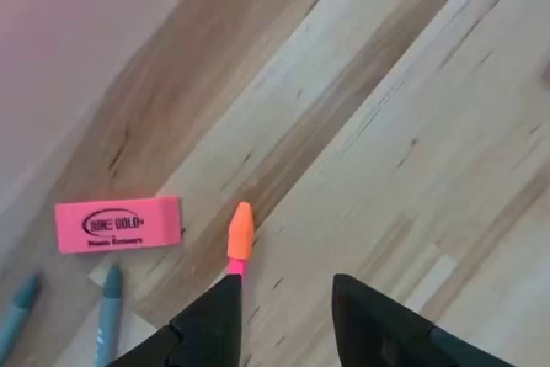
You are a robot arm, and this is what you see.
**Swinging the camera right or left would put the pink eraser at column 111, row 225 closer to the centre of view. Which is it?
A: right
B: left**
B

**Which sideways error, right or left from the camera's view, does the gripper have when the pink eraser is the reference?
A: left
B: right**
B

